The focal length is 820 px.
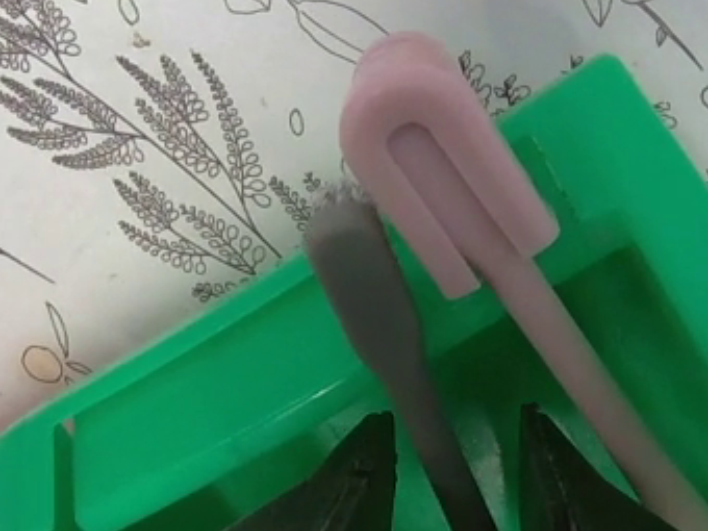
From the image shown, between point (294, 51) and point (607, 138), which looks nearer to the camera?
point (607, 138)

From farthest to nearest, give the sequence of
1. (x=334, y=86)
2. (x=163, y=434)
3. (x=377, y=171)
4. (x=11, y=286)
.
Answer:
1. (x=11, y=286)
2. (x=334, y=86)
3. (x=163, y=434)
4. (x=377, y=171)

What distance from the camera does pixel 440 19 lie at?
0.14 meters

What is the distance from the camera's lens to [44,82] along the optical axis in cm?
15.8

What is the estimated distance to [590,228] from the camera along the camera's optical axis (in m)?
0.10

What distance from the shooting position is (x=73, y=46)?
155mm

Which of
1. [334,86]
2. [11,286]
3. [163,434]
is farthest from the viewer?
[11,286]

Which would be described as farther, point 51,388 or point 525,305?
point 51,388

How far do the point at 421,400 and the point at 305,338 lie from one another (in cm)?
2.2

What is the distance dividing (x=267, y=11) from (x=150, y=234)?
0.155 feet

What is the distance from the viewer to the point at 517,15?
0.455 ft

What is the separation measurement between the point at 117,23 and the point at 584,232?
9.4cm

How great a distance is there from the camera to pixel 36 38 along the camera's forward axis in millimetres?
156

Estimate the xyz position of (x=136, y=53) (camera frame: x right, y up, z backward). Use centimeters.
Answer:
(-3.8, 3.7, -15.3)

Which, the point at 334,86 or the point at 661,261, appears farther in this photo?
the point at 334,86

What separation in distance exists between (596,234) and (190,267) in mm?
86

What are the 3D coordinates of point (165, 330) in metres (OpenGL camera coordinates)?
(-0.037, -0.013, -0.168)

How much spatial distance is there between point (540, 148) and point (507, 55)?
3.6 cm

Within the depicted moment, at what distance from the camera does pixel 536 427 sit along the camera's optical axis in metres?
0.13

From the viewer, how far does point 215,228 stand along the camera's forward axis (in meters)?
0.16

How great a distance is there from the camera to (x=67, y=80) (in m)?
0.16

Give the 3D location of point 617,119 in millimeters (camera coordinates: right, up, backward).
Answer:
(35, 19, -107)
